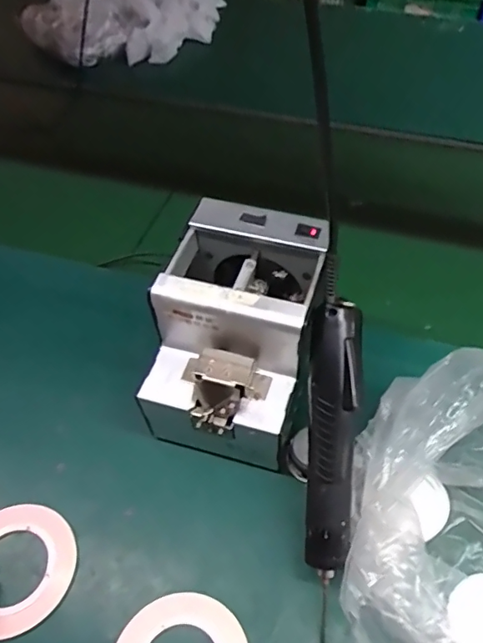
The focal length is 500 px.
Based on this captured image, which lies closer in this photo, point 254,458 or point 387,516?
point 387,516

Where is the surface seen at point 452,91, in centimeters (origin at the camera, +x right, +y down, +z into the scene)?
(39.9, -42.9, 96.2)

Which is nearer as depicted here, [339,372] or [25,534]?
[339,372]

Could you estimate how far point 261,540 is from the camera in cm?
41.0

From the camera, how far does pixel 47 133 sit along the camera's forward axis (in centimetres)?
88.2

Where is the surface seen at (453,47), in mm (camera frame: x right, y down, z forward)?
(406, -520, 983)

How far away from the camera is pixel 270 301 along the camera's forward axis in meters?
0.39

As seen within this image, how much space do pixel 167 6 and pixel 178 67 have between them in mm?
107

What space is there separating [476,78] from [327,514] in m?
0.90

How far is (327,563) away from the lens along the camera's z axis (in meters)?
0.36

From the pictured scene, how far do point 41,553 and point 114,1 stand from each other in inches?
38.44

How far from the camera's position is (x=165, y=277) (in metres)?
0.41

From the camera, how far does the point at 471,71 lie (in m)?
0.95

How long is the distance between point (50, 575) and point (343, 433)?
265 millimetres

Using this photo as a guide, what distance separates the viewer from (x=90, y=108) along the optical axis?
88.1 cm

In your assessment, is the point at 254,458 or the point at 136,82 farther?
the point at 136,82

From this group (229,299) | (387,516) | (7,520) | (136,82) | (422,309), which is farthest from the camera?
(136,82)

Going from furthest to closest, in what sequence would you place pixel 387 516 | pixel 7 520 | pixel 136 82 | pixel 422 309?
pixel 136 82, pixel 422 309, pixel 7 520, pixel 387 516

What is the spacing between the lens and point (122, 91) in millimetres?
920

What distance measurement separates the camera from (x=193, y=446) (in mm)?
447

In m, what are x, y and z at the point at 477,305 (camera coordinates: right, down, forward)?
(0.275, -0.017, 0.573)

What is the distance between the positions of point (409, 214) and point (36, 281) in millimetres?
529

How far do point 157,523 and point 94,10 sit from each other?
0.88m
